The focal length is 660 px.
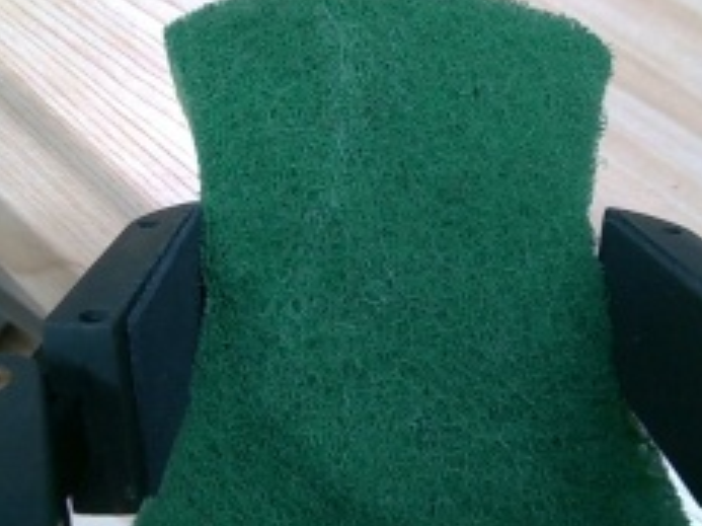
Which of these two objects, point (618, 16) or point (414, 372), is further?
point (618, 16)

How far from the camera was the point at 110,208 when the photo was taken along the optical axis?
0.188 meters

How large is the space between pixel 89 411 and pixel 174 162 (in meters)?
0.137

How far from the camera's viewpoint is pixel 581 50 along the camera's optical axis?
94 mm

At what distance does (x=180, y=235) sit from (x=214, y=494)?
33mm

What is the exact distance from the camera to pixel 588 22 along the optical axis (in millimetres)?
223

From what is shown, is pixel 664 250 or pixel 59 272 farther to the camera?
pixel 59 272

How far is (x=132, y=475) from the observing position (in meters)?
0.070

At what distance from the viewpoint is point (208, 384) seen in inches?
3.48

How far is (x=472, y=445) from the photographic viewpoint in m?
0.082

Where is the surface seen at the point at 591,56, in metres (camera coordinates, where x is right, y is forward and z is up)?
(0.035, 0.095, 0.030)

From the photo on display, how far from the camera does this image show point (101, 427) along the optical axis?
0.226 feet

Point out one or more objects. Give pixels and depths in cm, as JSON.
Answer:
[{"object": "soft green scouring sponge", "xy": [390, 278], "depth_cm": 8.5}]

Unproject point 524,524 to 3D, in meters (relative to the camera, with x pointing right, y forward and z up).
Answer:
(0.021, 0.081, -0.031)

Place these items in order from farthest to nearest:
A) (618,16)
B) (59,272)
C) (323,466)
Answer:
(618,16) > (59,272) > (323,466)

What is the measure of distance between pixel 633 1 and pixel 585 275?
0.179 metres

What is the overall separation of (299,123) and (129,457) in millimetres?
46

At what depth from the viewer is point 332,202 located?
86 millimetres
